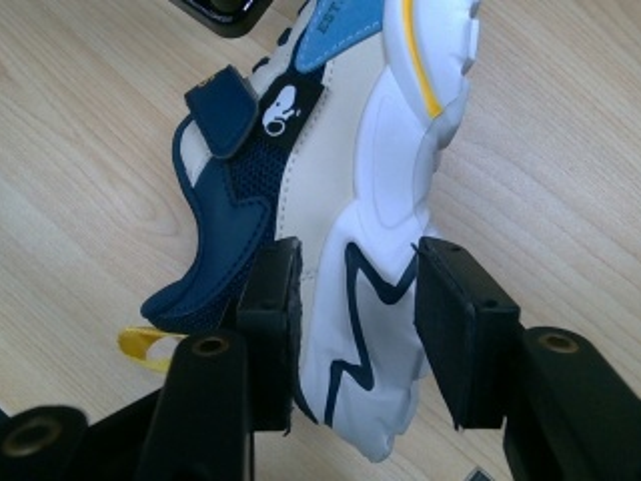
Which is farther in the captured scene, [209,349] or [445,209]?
[445,209]

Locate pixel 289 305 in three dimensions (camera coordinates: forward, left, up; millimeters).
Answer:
(77, 5, -11)

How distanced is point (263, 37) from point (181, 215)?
0.317 ft

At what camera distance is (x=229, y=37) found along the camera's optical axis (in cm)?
21.4

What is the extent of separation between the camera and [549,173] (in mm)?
206

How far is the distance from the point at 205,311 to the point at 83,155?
4.88 inches

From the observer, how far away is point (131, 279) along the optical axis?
8.23 inches

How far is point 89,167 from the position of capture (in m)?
0.213

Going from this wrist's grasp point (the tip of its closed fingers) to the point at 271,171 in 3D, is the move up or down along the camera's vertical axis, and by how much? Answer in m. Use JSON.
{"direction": "up", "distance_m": 0.028}

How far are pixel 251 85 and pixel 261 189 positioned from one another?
3.9 cm

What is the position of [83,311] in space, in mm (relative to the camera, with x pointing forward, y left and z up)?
(209, 114, -34)

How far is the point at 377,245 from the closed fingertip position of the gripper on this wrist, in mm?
19

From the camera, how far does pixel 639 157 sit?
0.206 metres

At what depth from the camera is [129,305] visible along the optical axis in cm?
20.8

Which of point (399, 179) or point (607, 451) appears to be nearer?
point (607, 451)

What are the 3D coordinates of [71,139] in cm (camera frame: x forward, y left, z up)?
(21.4, 12.3, 5.0)

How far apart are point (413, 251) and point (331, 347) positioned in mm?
38

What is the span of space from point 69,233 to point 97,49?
0.305 feet

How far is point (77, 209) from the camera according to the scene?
0.695 ft

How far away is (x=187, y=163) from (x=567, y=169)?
17.4 centimetres

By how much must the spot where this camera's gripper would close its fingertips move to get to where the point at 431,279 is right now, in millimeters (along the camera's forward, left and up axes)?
(-24, -13, -1)

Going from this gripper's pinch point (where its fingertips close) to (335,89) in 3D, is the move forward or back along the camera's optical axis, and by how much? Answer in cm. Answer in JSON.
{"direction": "forward", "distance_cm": 1.8}

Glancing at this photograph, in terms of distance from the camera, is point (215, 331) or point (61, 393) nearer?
point (215, 331)

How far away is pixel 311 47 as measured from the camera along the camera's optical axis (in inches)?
5.28

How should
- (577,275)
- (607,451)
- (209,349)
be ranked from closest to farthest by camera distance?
(607,451) → (209,349) → (577,275)

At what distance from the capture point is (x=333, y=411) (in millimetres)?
137

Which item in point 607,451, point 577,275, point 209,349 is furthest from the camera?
point 577,275
